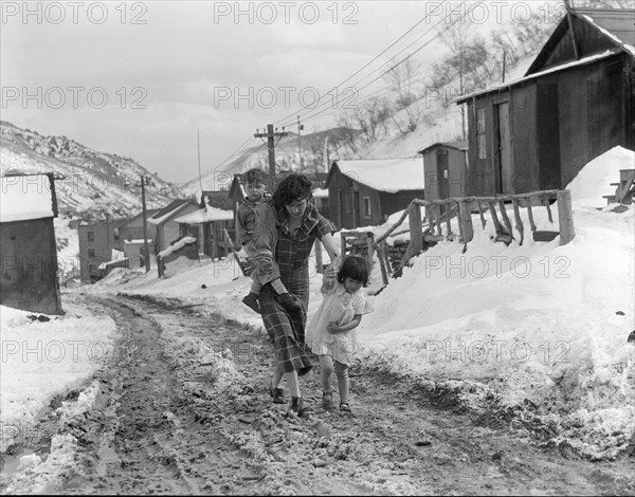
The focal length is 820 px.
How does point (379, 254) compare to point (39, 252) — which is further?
point (39, 252)

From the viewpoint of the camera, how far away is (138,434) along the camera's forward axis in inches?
253

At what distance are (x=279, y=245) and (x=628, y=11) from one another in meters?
16.1

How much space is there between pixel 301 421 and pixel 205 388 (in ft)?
6.82

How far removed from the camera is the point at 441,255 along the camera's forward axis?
1384 cm

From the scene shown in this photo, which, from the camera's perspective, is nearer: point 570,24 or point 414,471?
point 414,471

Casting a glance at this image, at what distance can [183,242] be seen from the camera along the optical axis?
5100 cm

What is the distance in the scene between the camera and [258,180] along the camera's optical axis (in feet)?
22.5

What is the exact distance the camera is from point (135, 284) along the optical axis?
52.1 meters

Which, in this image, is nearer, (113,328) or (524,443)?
(524,443)

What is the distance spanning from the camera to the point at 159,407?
296 inches

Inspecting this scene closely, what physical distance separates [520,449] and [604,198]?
990cm

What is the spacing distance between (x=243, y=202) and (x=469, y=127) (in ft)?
50.1

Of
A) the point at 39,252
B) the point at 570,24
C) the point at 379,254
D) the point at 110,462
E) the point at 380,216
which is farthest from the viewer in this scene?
the point at 380,216

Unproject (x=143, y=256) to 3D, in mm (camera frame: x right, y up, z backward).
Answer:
(-15884, -724, -74375)

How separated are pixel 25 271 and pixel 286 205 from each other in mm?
19547

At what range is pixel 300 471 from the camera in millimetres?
5051

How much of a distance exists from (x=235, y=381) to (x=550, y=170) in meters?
11.8

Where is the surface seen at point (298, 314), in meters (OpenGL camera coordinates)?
(-0.16, -0.57, -6.99)

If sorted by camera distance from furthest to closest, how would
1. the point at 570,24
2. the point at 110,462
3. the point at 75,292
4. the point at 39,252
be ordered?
the point at 75,292
the point at 39,252
the point at 570,24
the point at 110,462

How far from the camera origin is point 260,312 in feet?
23.0

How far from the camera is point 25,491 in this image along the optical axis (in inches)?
195

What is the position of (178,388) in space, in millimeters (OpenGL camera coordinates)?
(-1443, -1454, -8453)
